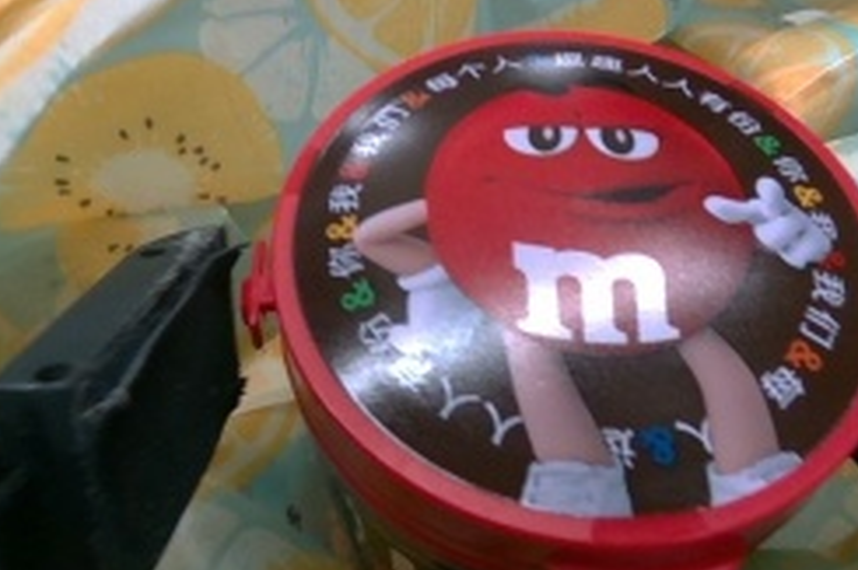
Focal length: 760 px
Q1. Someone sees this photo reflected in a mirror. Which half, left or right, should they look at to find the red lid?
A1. Left.

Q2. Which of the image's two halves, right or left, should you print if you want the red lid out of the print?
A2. Left.

